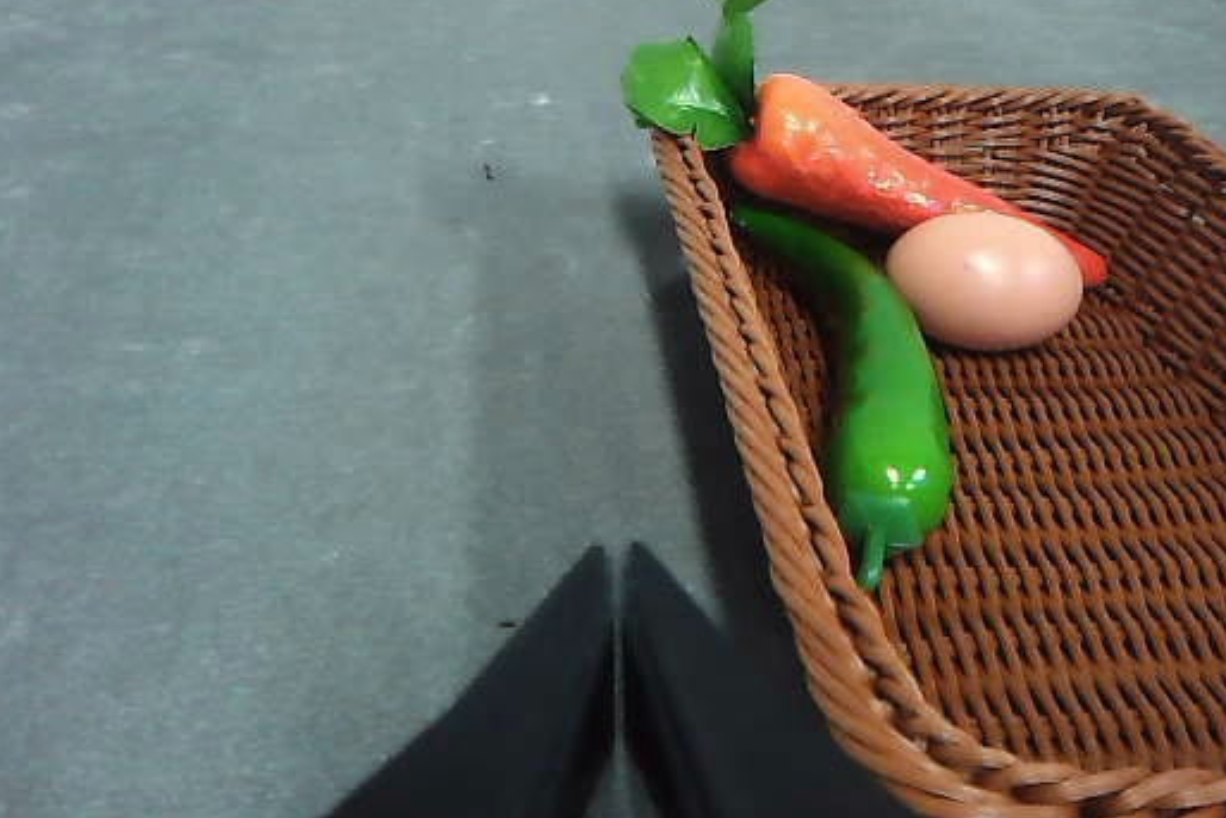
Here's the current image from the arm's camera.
Question: Give your best guess for how wide the pinkish-brown egg at column 991, row 282 is. Use a full sentence.
Answer: The estimated width of the pinkish-brown egg at column 991, row 282 is 0.058 meters.

Question: how far is the green pepper at column 890, row 473 from the green vegetable at column 683, row 91 in real life
Use a full sentence.
Answer: The 3D distance between the green vegetable at column 683, row 91 and the green pepper at column 890, row 473 comes to 0.154 meters.

Question: How far is the red-orange carrot at column 816, row 156 from the pinkish-brown egg at column 991, row 282? Use a full sentence.
Answer: Measured in 3D, the distance from the red-orange carrot at column 816, row 156 to the pinkish-brown egg at column 991, row 282 is 0.069 meters.

